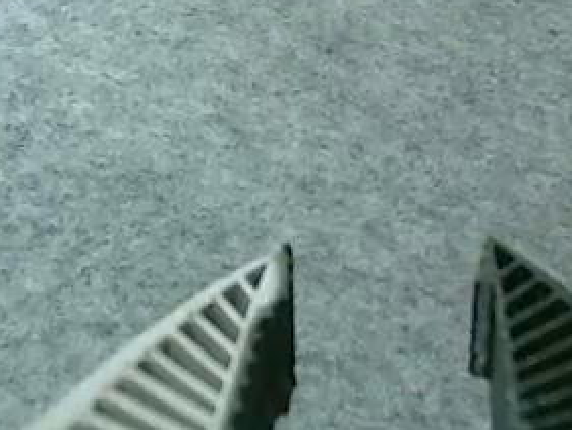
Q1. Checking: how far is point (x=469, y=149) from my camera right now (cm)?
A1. I'd say 32.3 centimeters.

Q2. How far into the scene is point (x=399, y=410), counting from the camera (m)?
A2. Somewhere near 0.259 meters.

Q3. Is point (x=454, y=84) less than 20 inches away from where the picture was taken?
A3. yes

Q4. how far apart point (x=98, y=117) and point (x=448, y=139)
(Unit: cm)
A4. About 12.1 centimeters apart.

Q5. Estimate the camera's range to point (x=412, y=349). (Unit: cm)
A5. Roughly 27.1 centimeters.

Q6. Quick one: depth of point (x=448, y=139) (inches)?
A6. 12.8 inches or so.

